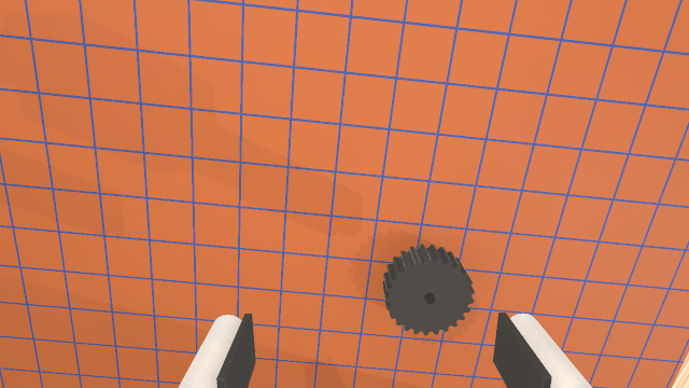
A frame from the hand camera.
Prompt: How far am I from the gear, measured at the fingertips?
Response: Something like 4cm.

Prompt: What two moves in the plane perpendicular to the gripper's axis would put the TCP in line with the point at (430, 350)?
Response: Move 3cm right and 5cm down.

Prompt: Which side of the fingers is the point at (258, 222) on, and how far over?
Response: Maybe 5cm left.

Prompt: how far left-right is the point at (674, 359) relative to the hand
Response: 15cm right or so.

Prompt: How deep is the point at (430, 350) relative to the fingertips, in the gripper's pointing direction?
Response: 5cm forward.

